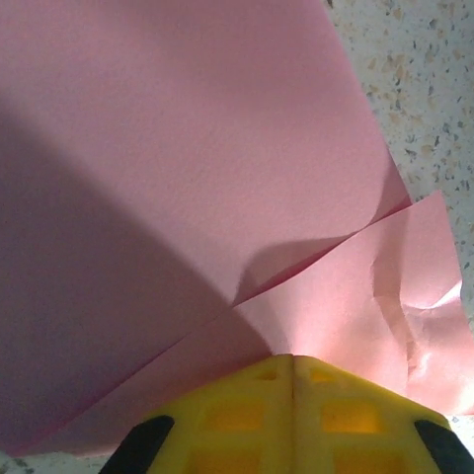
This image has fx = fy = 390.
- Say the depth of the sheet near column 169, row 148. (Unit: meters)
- 0.074 meters.
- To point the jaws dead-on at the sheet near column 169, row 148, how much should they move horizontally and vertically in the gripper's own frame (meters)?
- Left: 0.024 meters; up: 0.054 meters.
